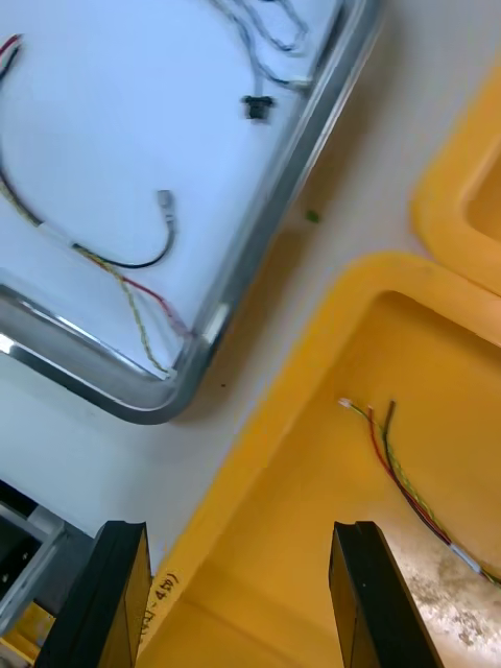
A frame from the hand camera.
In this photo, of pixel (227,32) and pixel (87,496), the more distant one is pixel (87,496).
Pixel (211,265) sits 228 millimeters from the camera.
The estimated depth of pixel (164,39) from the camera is 202 millimeters.
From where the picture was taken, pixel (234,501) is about 191 millimeters away.
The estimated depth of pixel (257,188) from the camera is 212 millimeters.
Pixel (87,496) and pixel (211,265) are 197 millimeters apart.
